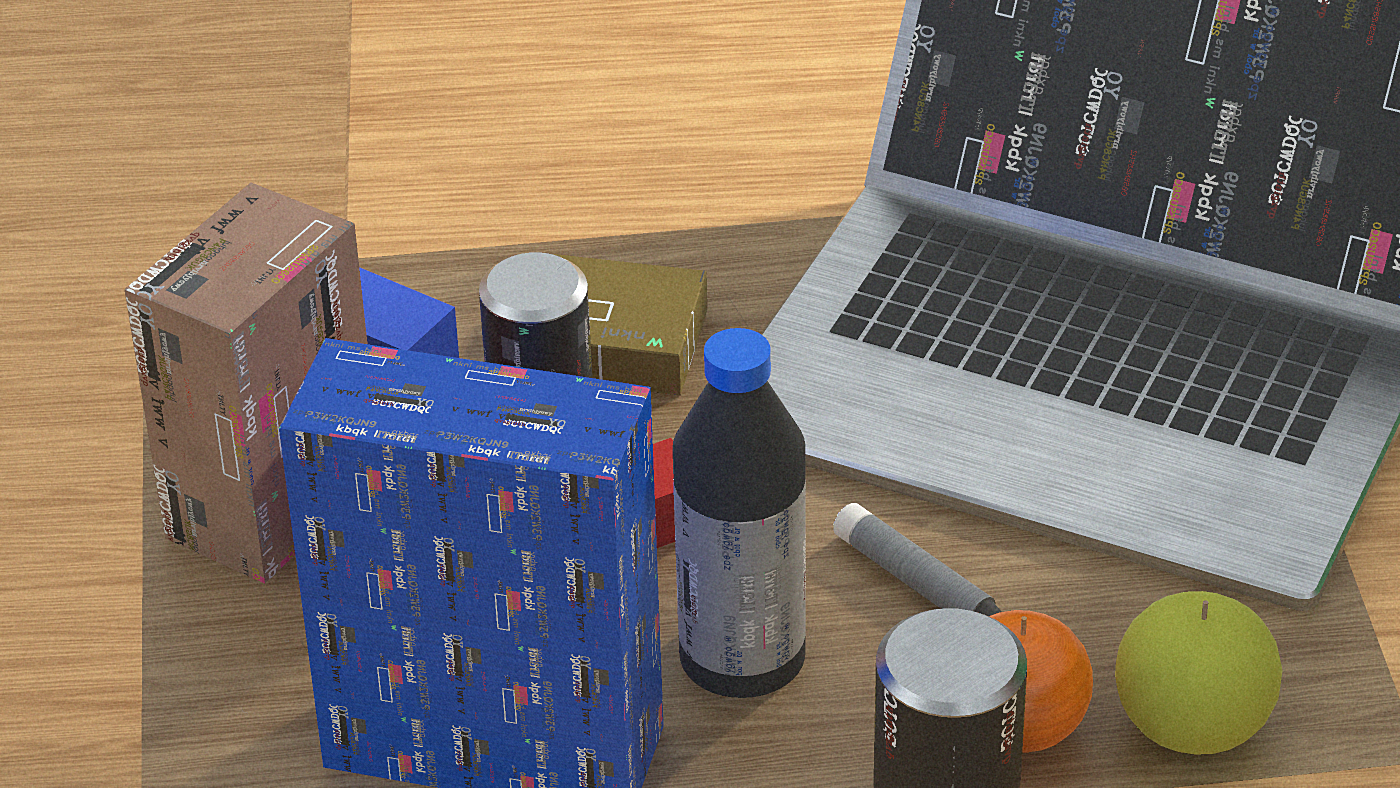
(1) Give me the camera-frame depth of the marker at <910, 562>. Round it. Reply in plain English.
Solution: Approximately 1.7 meters.
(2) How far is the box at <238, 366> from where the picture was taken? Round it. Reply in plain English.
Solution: Estimated at 1.7 meters.
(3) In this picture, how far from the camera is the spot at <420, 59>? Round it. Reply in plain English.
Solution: The spot at <420, 59> sits about 2.1 meters away.
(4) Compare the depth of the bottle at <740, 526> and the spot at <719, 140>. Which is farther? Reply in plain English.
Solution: Probably the spot at <719, 140>.
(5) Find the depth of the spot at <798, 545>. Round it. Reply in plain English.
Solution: The depth is 1.6 meters.
